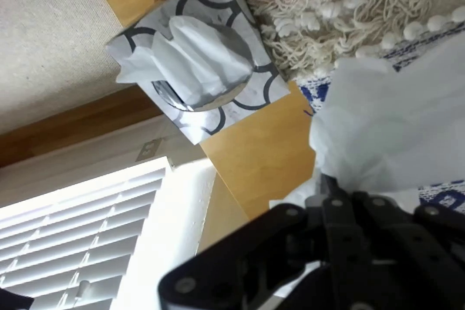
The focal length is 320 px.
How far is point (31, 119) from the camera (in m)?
1.30
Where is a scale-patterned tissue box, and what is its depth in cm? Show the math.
Position in the image: (255, 89)
Opposite edges: (145, 92), (257, 31)
Size in pixels = √((257 − 145)² + (92 − 31)²) = 128 px
Real size ≈ 11.1 cm
Depth = focal length × real size / size in pixels = 320 × 11.1 / 128 = 27.8 cm
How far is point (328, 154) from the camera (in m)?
0.16
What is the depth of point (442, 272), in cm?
8.2
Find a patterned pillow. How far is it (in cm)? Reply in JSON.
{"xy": [342, 26], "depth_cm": 25.8}
